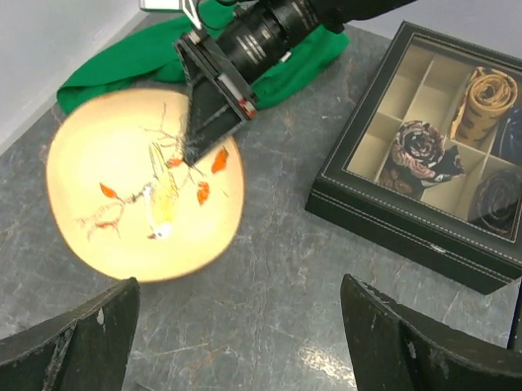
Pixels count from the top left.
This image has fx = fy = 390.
Q1. What's the range from the camera to the black compartmented tray, in inches?
A1. 18.4 inches

Q2. What's the cream plate's width, in inches?
A2. 8.0 inches

Q3. Depth estimate for the green cloth, please. Give it in inches.
A3. 23.9 inches

Q4. From the camera, how far is the cream plate, in inches?
A4. 16.7 inches

